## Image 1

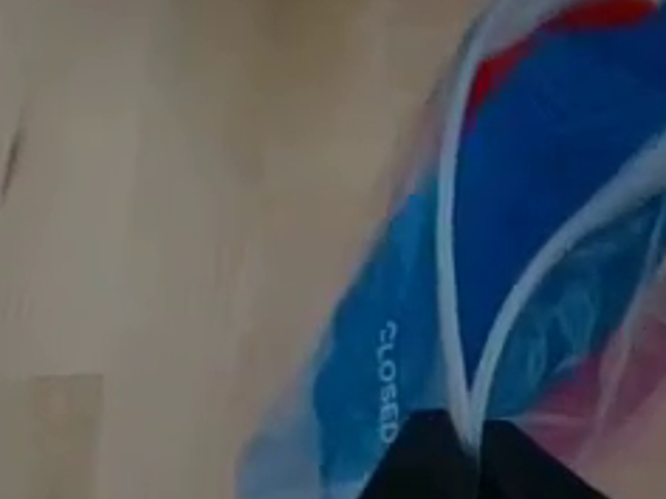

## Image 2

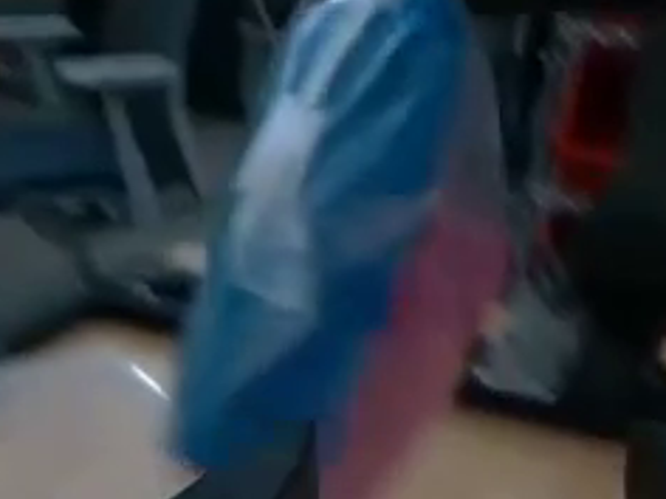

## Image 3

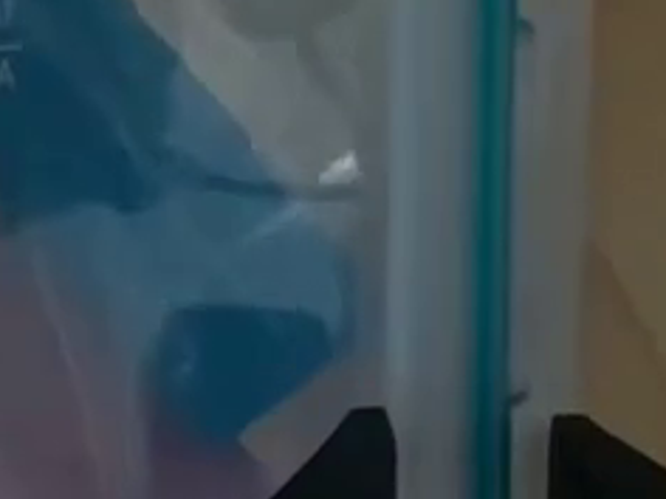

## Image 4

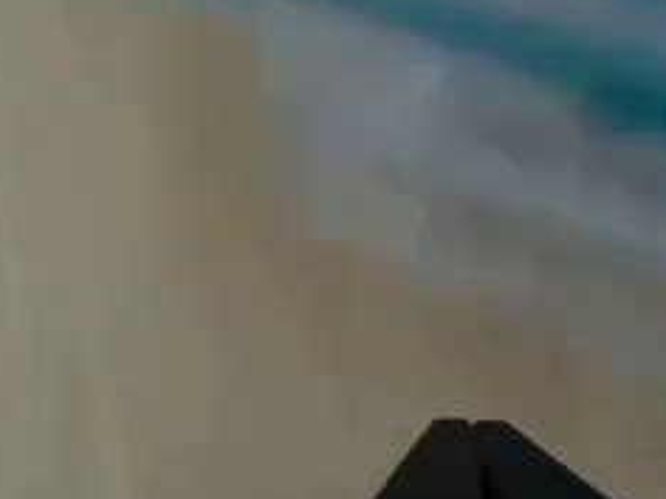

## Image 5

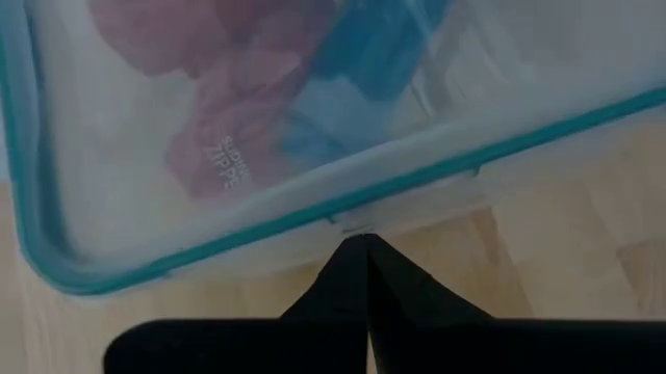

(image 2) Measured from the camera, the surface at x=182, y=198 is 82.6 inches away.
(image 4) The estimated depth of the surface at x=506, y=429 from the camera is 4.0 inches.
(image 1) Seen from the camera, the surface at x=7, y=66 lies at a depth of 13.4 inches.
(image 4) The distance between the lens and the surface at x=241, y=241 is 8.0 inches.
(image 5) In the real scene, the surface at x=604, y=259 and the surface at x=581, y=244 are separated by 0.5 inches, point to point.
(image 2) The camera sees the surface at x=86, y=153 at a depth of 81.7 inches.
